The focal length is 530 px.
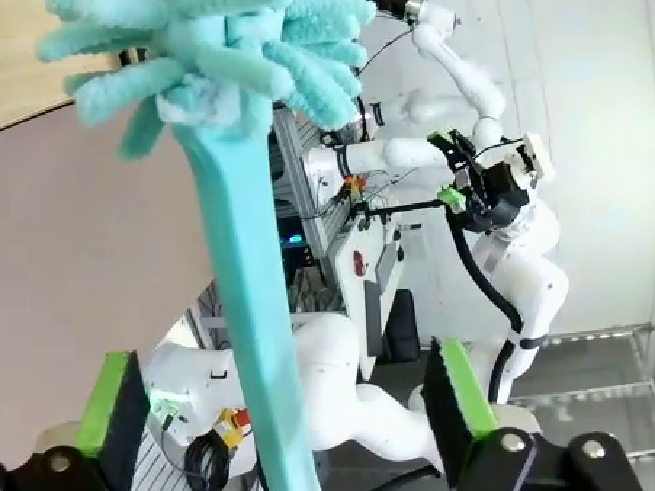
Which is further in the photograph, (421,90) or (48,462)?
(421,90)

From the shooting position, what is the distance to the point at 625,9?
272.3 centimetres

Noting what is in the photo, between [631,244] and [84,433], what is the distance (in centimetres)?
406.0

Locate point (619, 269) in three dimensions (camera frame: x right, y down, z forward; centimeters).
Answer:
(220.7, 19.4, 357.2)

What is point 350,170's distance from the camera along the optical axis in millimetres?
1973

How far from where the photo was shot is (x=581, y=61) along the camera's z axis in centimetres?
297.5

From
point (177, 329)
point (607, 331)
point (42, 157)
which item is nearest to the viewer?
point (42, 157)

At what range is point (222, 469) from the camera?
113.4 cm

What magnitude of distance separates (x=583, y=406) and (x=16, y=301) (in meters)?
3.671

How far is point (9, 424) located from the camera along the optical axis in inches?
20.01

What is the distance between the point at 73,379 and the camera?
618mm

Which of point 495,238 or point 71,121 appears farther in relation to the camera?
point 495,238

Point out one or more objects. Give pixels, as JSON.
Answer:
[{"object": "handle", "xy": [256, 307]}]

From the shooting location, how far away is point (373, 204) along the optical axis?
2564 millimetres

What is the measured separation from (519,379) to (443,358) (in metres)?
4.003

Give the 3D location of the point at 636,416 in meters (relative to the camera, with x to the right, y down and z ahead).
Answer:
(2.146, 1.178, 3.083)

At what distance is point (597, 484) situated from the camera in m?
0.084

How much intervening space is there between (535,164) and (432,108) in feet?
6.116
